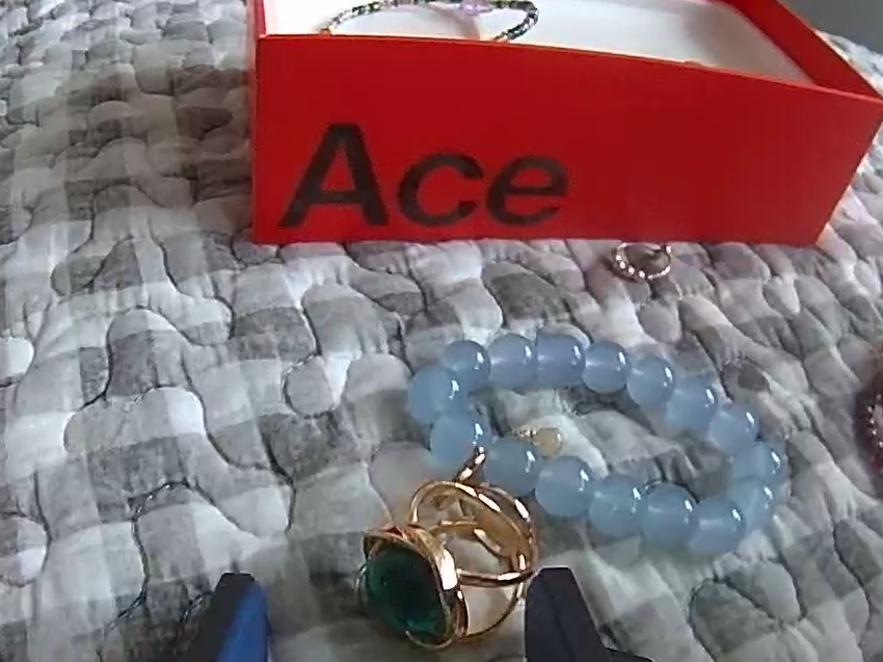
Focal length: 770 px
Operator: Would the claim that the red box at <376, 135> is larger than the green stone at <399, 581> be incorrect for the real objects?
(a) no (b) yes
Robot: a
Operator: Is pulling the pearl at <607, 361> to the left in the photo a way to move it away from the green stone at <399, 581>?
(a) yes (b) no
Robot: b
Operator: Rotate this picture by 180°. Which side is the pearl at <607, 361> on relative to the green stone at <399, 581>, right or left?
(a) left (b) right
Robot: a
